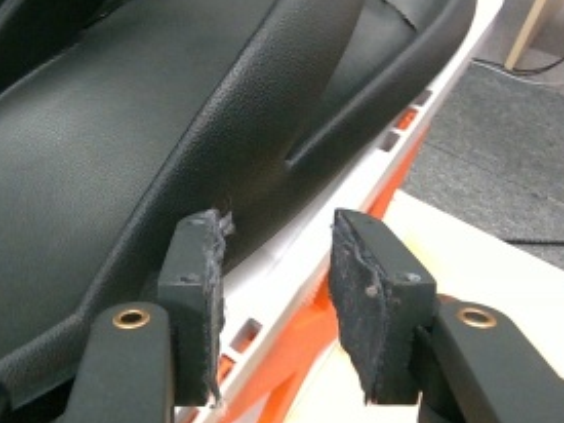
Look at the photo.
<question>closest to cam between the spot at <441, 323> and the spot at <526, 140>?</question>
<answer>The spot at <441, 323></answer>
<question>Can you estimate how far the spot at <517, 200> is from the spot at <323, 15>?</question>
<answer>1.169 m</answer>
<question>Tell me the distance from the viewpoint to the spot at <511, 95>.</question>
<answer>1.366 m</answer>
